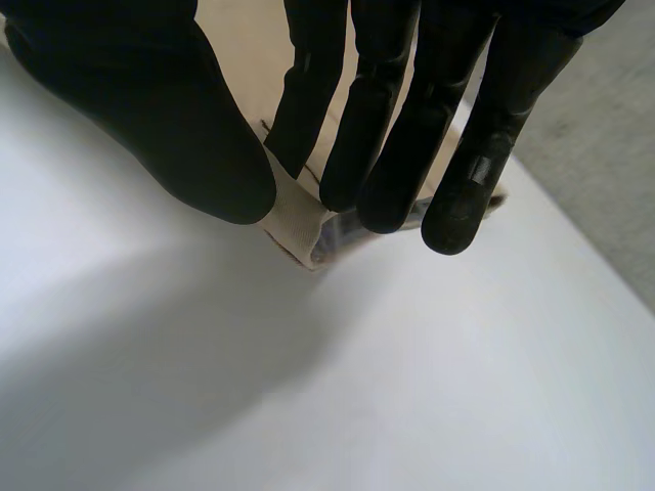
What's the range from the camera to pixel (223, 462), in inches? 6.3 inches
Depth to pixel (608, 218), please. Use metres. 0.574 metres
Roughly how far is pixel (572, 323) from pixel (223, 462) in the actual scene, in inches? 15.2 inches
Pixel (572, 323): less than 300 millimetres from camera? no
